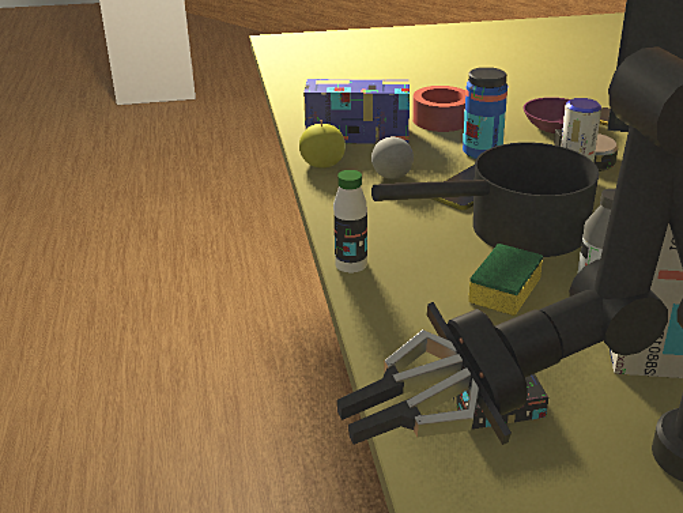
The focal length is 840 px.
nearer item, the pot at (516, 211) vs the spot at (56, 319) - the pot at (516, 211)
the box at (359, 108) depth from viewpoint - 141.3 centimetres
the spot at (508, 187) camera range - 124.4 centimetres
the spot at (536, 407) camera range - 84.9 centimetres
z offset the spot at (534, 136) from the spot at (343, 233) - 38.9 centimetres
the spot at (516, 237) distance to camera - 111.4 centimetres
